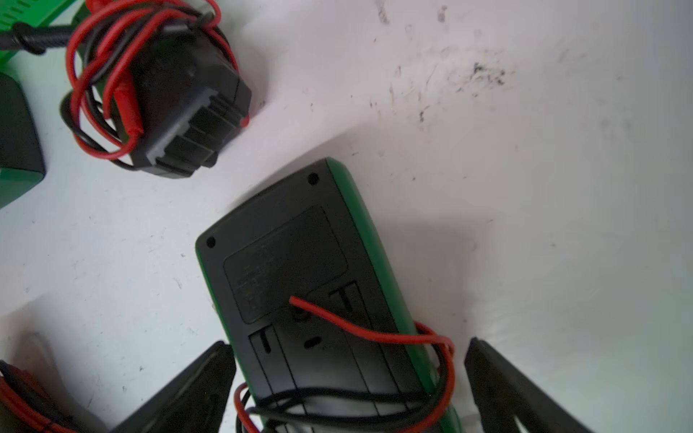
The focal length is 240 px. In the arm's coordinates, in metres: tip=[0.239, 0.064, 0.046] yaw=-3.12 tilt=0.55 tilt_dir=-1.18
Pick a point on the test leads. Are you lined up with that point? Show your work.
Test leads: at (413, 339)
Spot straight below the gripper: (353, 343)
Gap right in the image ≈ 0.025 m
Gap up in the image ≈ 0.003 m
Image right, in the arm's axes = (cos(yaw), sin(yaw)) = (cos(-3.12), sin(-3.12)) = (-1.000, -0.022)
Image up, in the arm's axes = (-sin(yaw), cos(yaw)) = (0.022, -1.000)
Move = gap right × image right + gap up × image up = 0.025 × (-1.000, -0.022) + 0.003 × (0.022, -1.000) = (-0.025, -0.004) m
Target = tip + move = (0.239, 0.064) + (-0.025, -0.004) = (0.214, 0.060) m
Distance to move = √((-0.025)² + (-0.004)²) = 0.025 m
Lined up (within 0.02 m)? 0.025 ≥ 0.02, so no
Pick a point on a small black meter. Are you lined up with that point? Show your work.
Small black meter: at (179, 104)
Spot straight below the gripper: (353, 343)
Gap right in the image ≈ -0.079 m
Gap up in the image ≈ 0.098 m
Image right, in the arm's axes = (cos(yaw), sin(yaw)) = (cos(-3.12), sin(-3.12)) = (-1.000, -0.022)
Image up, in the arm's axes = (-sin(yaw), cos(yaw)) = (0.022, -1.000)
Move = gap right × image right + gap up × image up = -0.079 × (-1.000, -0.022) + 0.098 × (0.022, -1.000) = (0.081, -0.096) m
Target = tip + move = (0.239, 0.064) + (0.081, -0.096) = (0.320, -0.032) m
Distance to move = √(0.081² + (-0.096)²) = 0.126 m
Lined up (within 0.02 m)? 0.126 ≥ 0.02, so no
